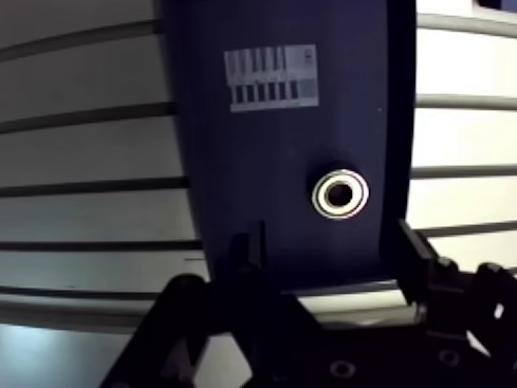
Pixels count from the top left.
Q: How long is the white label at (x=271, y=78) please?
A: Maybe 51 mm.
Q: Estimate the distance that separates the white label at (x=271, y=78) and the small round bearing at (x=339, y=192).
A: My estimate is 84 mm.
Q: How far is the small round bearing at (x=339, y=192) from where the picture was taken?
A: The small round bearing at (x=339, y=192) sits about 252 mm away.
